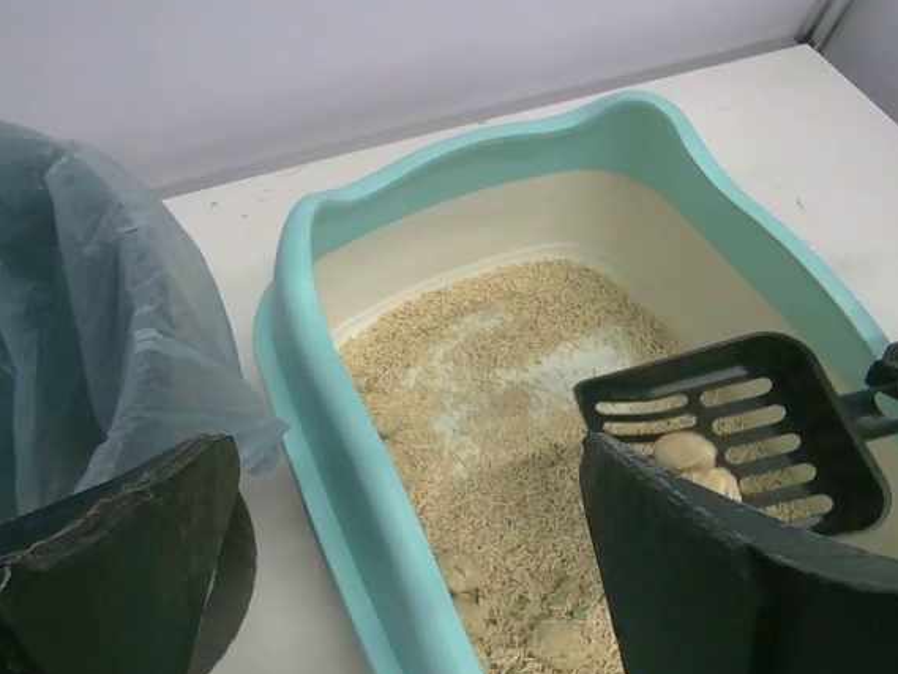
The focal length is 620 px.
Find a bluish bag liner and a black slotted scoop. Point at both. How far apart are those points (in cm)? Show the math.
Bluish bag liner: pixel (67, 351), depth ~ 27.8 cm
Black slotted scoop: pixel (755, 393), depth ~ 31.0 cm
Gap across the image ~ 33.1 cm
Depth gap = 31.0 - 27.8 = 3.2 cm
Distance = sqrt(gap across the image**2 + depth gap**2) = sqrt(33.1**2 + 3.2**2) = 33.3 cm
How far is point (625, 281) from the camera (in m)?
0.511
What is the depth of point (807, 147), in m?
0.611
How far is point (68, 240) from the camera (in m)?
0.214
